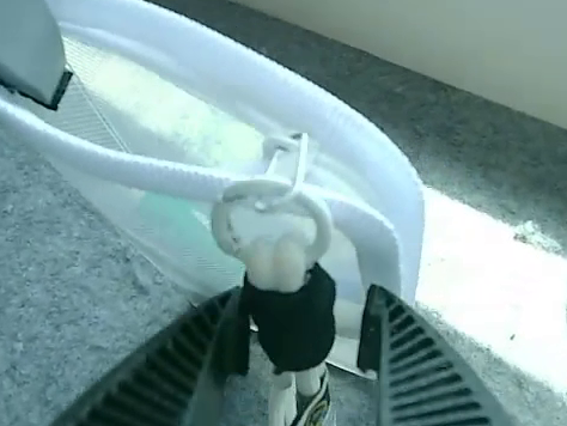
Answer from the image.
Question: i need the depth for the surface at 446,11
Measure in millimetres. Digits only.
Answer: 442

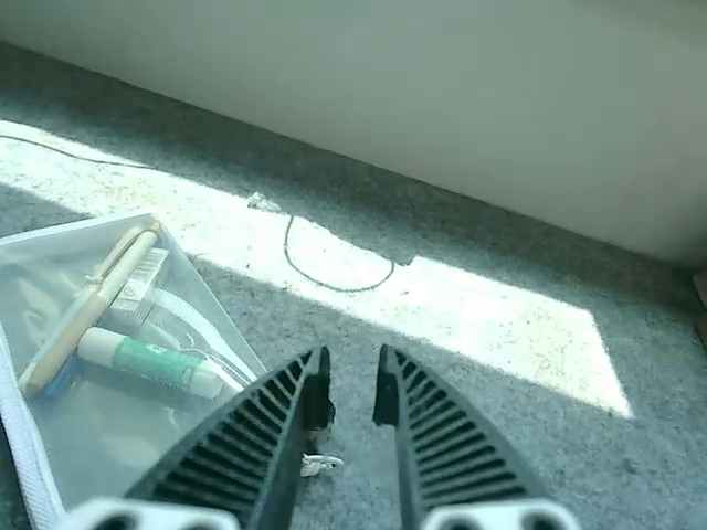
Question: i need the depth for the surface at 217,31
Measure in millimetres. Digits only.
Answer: 477

